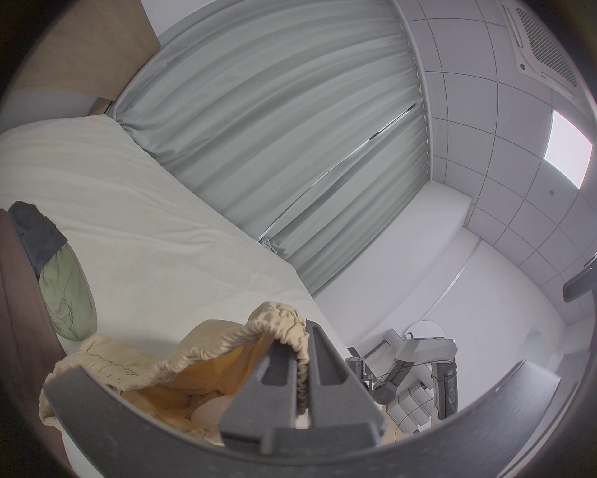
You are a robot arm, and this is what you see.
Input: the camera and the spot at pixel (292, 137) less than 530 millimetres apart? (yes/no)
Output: no
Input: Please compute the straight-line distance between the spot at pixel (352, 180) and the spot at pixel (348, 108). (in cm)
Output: Looks like 64.2 centimetres.
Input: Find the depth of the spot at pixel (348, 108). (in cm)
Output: Roughly 104.3 centimetres.
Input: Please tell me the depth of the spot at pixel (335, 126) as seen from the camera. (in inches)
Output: Roughly 43.6 inches from the viewpoint.
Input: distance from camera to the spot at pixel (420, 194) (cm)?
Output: The spot at pixel (420, 194) sits about 217.8 centimetres away.
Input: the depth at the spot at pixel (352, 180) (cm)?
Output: Close to 143.1 centimetres.
